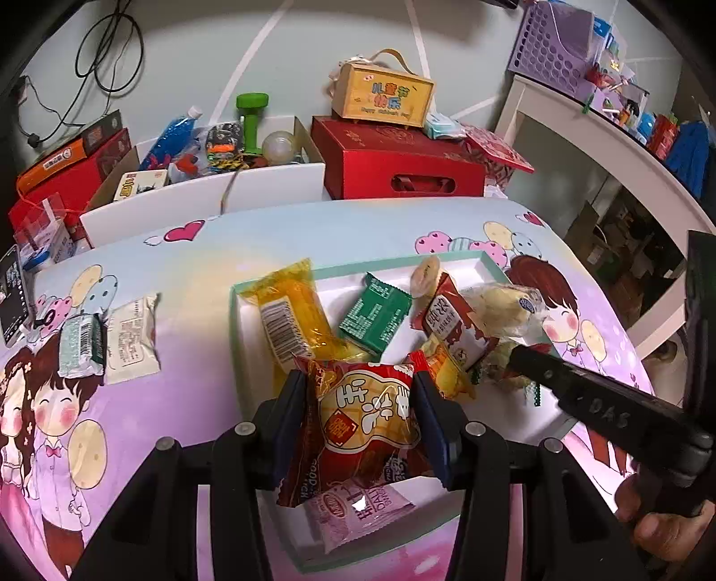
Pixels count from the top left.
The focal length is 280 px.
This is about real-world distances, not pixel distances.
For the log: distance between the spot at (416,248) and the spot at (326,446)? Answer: 28.9 cm
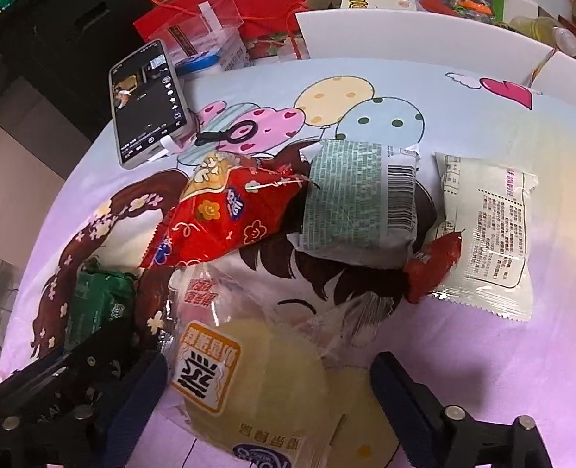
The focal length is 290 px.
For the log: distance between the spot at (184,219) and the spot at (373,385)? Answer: 10.9 cm
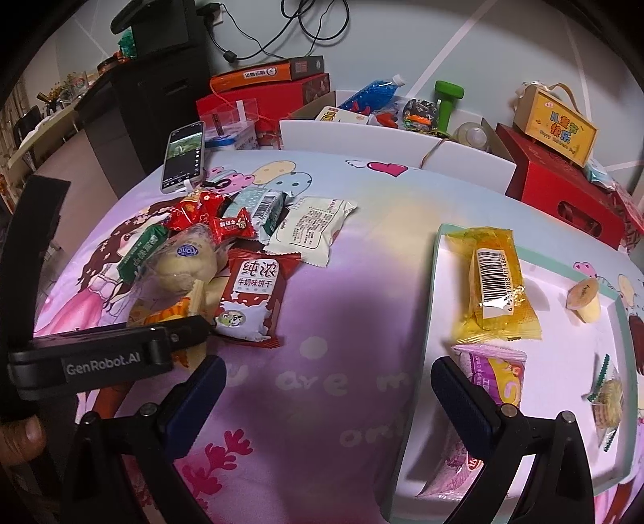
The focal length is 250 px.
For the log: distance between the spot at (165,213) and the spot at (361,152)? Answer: 31.5 cm
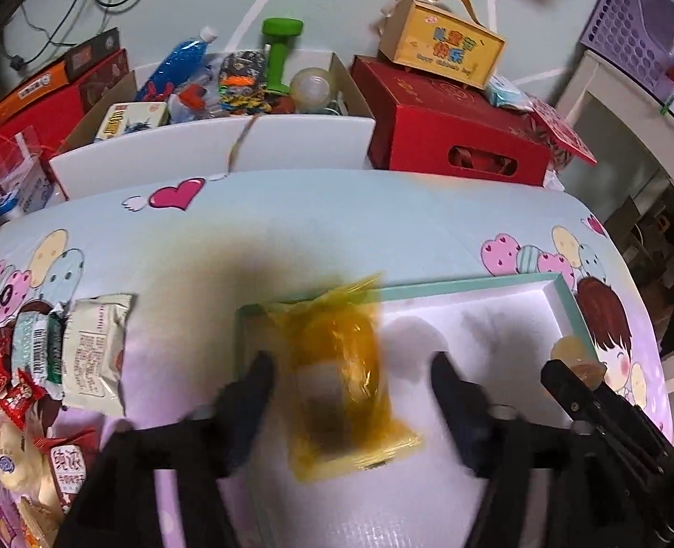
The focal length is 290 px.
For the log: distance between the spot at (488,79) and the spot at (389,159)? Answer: 33.0 cm
